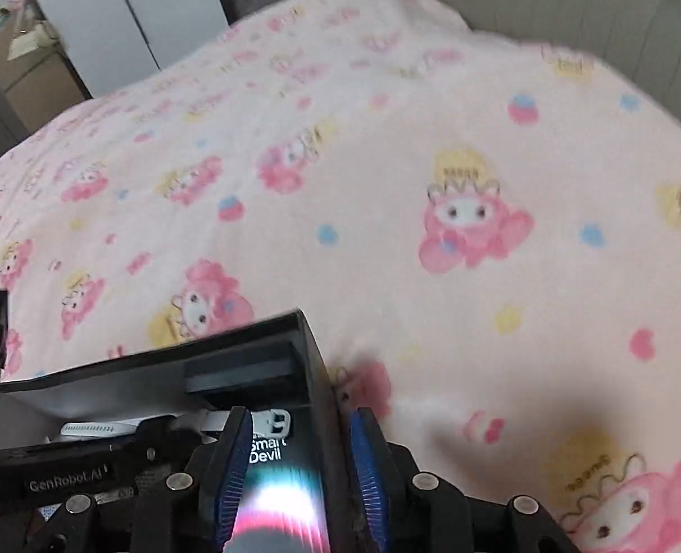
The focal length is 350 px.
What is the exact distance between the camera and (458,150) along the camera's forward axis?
24.5 centimetres

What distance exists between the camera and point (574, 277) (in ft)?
0.56

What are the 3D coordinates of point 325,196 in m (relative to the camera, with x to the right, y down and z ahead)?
(-0.012, -0.069, 0.291)

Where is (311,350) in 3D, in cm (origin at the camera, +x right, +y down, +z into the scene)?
(-1.5, 3.7, 17.1)

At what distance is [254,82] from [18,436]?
1.963 ft

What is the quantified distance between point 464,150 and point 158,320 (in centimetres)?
29.8

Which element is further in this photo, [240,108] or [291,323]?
[240,108]

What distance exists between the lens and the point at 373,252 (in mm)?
262

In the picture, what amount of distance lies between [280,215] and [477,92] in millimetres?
209

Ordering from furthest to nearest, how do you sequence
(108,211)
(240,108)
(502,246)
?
(240,108) > (108,211) > (502,246)

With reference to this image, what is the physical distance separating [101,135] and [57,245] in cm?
30.7

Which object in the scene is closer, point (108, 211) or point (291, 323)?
point (291, 323)

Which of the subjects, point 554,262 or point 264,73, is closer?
point 554,262

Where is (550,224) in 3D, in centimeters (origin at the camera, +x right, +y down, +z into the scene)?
(13.6, -3.8, 19.2)

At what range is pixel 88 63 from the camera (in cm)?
110.3

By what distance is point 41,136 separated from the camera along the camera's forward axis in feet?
2.06

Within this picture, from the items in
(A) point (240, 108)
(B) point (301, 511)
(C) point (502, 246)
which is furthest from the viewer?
(A) point (240, 108)

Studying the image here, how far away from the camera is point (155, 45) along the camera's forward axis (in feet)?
3.88

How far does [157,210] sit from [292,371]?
0.963 feet

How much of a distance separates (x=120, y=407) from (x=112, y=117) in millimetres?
674

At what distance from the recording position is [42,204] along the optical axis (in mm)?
399

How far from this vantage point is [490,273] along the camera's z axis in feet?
0.68

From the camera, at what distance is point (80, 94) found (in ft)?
4.00
